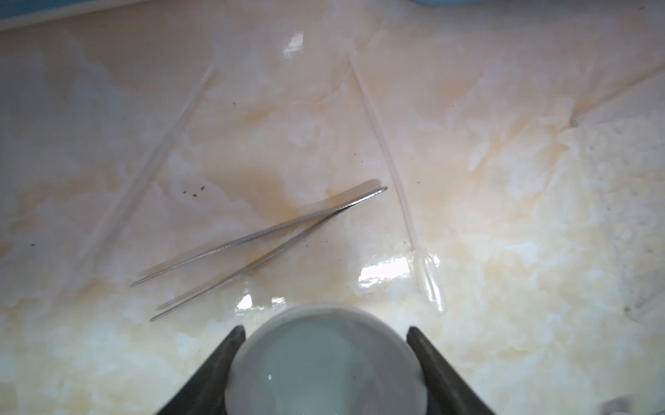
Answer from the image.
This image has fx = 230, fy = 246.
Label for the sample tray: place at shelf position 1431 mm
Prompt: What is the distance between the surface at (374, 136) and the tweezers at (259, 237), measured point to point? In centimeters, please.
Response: 8 centimeters

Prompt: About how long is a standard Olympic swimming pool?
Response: A standard Olympic swimming pool is 50 metres long.

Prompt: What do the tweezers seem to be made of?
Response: Metal

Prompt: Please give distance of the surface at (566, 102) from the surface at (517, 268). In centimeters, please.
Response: 9 centimeters

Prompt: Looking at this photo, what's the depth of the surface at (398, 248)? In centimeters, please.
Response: 13 centimeters

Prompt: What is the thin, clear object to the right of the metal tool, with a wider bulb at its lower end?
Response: A plastic dropper pipette

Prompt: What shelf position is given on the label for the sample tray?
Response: 1431 mm

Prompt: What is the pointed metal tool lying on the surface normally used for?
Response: Gripping small things

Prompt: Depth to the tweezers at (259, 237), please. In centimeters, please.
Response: 13 centimeters

